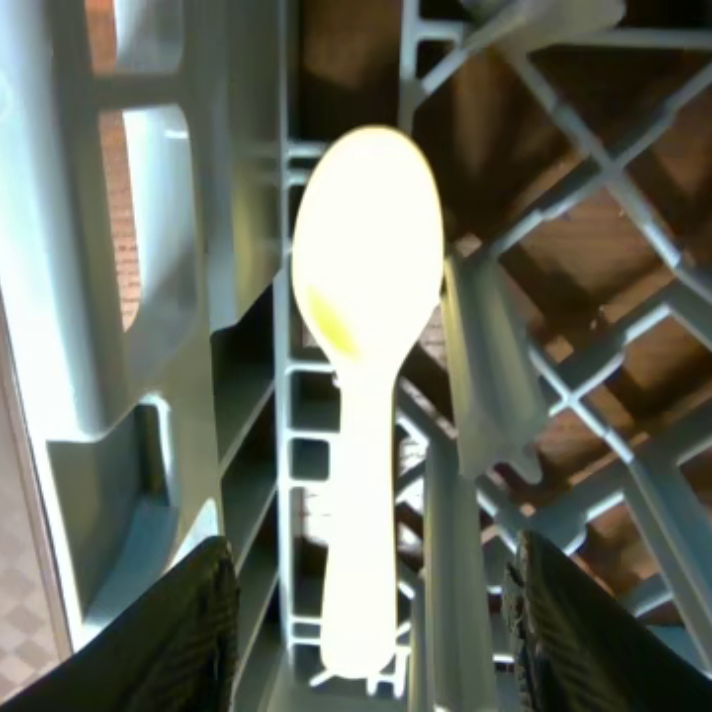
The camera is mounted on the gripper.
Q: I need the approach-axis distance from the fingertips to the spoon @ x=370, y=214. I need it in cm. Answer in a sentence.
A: For the fingertips to be even with the spoon @ x=370, y=214, the arm must advance 5.9 cm.
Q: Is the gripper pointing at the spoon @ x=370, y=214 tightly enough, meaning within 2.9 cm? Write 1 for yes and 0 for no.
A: 0
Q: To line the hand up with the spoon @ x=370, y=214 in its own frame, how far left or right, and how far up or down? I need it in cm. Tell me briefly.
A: Shift 0.2 cm right and 4.2 cm up.
